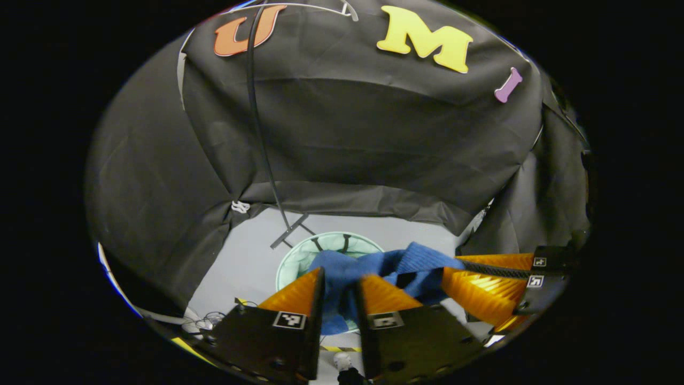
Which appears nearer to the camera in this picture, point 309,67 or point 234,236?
point 309,67

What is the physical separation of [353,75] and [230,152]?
609 mm

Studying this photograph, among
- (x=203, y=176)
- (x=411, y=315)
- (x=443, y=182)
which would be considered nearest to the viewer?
(x=411, y=315)

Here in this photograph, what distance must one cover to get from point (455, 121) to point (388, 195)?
515mm

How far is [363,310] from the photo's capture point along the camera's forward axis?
8.1cm

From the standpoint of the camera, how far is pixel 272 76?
0.38m

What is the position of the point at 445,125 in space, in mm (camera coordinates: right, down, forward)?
(382, -293, 494)

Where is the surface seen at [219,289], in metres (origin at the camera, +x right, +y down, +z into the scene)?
(-0.616, 0.538, 0.564)

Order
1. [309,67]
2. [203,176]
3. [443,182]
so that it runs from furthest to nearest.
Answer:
[443,182], [203,176], [309,67]

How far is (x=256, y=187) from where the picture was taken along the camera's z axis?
0.81 m

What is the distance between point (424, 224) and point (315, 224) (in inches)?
23.87

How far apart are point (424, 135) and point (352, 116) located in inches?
10.83

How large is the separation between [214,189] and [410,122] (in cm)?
92.7

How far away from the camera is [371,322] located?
0.07m

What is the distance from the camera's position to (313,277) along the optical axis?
0.13m

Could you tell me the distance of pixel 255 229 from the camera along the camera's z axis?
0.81 meters

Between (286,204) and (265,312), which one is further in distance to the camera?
(286,204)

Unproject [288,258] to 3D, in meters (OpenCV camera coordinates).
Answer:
(-0.127, 0.172, 0.373)

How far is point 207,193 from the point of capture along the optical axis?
650 millimetres

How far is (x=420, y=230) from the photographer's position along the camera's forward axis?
2.802 ft

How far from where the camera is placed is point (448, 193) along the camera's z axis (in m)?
0.81

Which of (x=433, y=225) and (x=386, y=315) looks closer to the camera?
(x=386, y=315)

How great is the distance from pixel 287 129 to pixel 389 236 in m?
0.72
